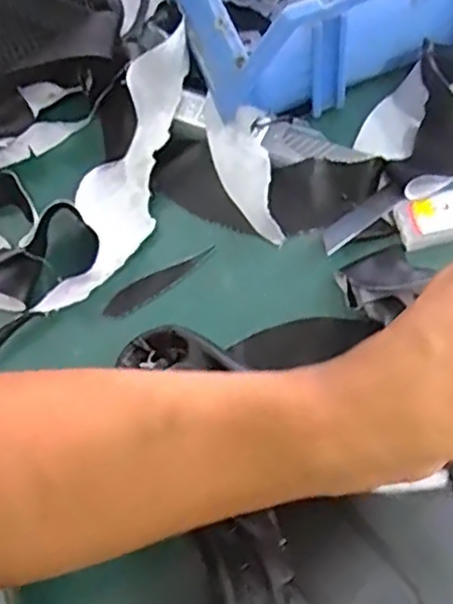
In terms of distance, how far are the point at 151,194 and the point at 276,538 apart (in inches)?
7.75

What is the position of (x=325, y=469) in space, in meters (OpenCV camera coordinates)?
(0.030, 0.050, 0.201)

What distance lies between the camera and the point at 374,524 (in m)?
0.247

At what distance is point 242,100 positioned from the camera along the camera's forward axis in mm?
352

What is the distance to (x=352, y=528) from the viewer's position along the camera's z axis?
0.248 metres

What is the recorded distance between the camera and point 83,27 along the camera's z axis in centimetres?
36.6

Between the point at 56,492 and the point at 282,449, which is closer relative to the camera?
the point at 282,449

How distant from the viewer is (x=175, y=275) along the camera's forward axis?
1.147ft

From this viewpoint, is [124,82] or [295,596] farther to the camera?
[124,82]

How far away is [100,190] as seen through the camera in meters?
0.364

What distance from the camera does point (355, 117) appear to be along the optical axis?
0.378m

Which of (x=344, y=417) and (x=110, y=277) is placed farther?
(x=110, y=277)

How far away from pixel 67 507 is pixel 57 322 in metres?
0.140

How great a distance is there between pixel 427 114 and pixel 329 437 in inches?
9.06

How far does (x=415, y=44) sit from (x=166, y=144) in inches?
5.85

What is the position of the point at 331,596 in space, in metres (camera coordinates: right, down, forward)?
(0.038, 0.105, 0.241)

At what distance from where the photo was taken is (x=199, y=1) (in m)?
0.372

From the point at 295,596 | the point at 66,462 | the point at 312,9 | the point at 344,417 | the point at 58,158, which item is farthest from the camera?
the point at 58,158

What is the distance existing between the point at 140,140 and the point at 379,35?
139 millimetres

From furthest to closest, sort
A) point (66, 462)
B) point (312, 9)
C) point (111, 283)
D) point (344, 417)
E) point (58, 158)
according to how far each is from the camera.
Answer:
point (58, 158)
point (111, 283)
point (312, 9)
point (66, 462)
point (344, 417)

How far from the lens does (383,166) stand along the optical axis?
1.152ft

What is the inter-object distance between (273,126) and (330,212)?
0.188 ft

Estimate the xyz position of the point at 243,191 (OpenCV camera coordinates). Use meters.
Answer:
(0.009, -0.058, 0.356)
